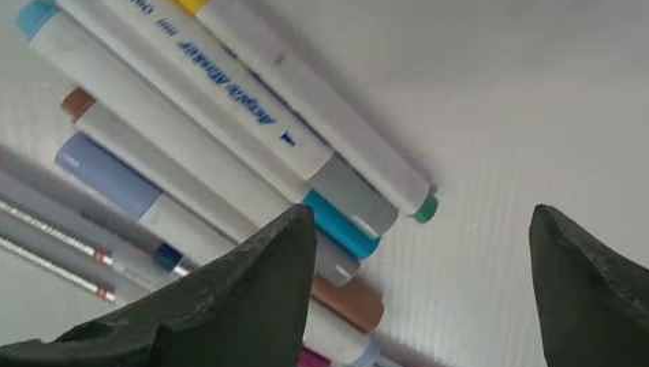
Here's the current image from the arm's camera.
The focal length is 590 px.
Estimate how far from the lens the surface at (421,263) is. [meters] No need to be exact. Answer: 0.21m
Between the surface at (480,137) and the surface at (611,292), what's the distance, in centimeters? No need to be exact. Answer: 10cm
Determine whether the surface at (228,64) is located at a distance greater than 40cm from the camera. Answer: No
